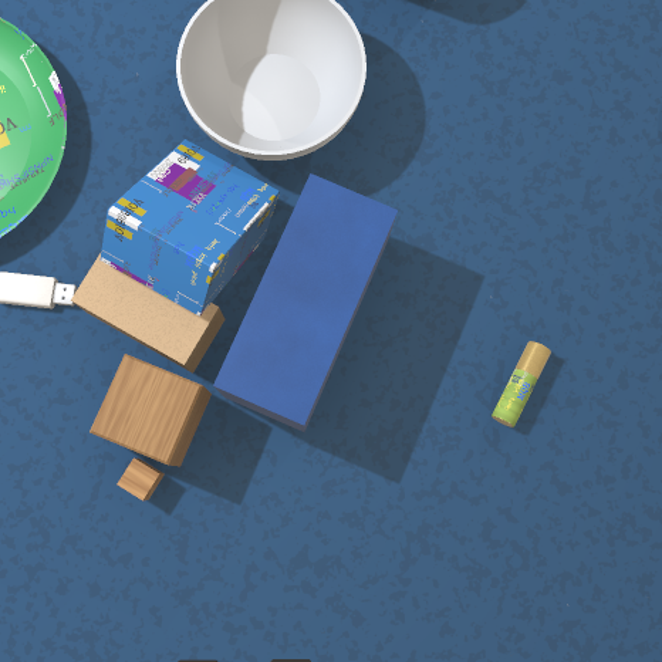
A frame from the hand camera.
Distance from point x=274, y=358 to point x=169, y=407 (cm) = 6.3cm
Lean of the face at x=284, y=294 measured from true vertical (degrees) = 90°
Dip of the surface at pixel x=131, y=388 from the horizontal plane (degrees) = 0°
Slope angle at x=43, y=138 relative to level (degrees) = 21°
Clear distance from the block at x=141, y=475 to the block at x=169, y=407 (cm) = 0.5cm
